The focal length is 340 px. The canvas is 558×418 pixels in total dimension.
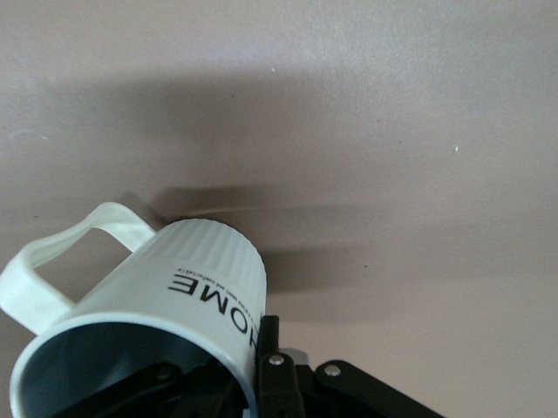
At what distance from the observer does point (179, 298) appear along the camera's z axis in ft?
0.360

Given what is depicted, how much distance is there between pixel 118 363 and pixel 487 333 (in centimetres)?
23.0

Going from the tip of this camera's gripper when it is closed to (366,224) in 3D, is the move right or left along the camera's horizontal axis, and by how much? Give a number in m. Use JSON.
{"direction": "right", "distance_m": 0.062}

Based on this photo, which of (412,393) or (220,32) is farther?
(412,393)

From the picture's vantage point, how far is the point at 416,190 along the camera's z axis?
19.5 cm

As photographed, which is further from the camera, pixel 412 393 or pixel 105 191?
pixel 412 393

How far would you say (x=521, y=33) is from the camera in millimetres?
166

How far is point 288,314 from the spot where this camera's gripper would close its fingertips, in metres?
0.065

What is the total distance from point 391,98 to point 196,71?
0.103m

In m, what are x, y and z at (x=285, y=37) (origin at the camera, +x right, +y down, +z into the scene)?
(0.002, -0.087, 0.168)

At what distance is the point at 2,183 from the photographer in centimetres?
19.7

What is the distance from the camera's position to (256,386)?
113 mm

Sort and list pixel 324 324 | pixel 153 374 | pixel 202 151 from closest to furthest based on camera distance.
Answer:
pixel 153 374, pixel 202 151, pixel 324 324

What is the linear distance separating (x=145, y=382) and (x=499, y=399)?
266mm

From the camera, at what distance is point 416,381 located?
0.245 m

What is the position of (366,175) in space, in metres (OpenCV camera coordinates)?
(0.049, -0.020, 0.192)

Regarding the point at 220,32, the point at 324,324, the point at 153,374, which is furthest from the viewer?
the point at 324,324

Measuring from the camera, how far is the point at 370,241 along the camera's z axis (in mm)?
206

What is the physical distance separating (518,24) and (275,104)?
0.126 metres

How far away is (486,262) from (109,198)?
0.235m

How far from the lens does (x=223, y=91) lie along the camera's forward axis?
177 millimetres

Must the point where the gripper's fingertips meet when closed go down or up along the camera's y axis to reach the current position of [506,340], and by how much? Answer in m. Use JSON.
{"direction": "down", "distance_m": 0.031}

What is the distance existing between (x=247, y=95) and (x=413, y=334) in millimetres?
190

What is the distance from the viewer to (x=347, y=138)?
0.607ft

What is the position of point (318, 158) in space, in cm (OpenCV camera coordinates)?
(2.1, -2.9, 18.9)

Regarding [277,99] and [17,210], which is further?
[17,210]

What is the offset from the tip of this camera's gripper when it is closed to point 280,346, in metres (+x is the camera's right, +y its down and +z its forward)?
(0.010, 0.036, 0.072)
